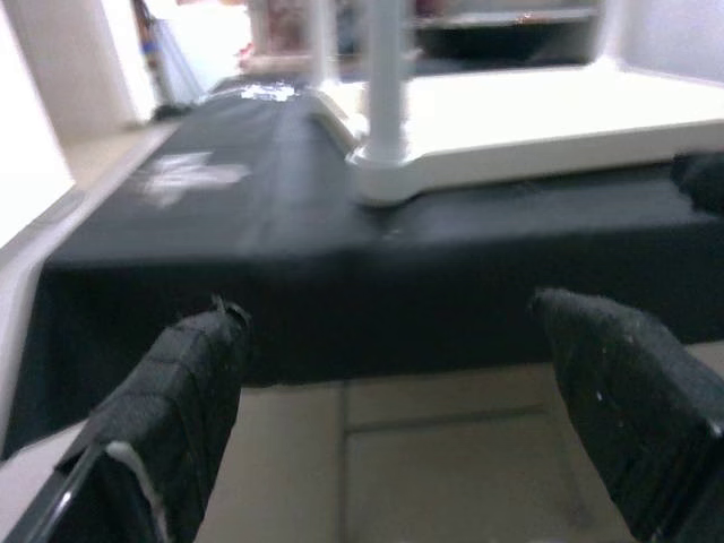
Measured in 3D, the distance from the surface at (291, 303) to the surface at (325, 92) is 17.0 inches.
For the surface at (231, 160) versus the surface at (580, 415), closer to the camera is the surface at (580, 415).
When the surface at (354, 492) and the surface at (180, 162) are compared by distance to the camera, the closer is the surface at (180, 162).
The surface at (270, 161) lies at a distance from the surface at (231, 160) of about 1.7 inches.
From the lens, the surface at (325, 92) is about 24.7 inches away.
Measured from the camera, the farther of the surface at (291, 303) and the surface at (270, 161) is the surface at (270, 161).
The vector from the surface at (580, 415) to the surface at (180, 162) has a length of 19.0 inches.
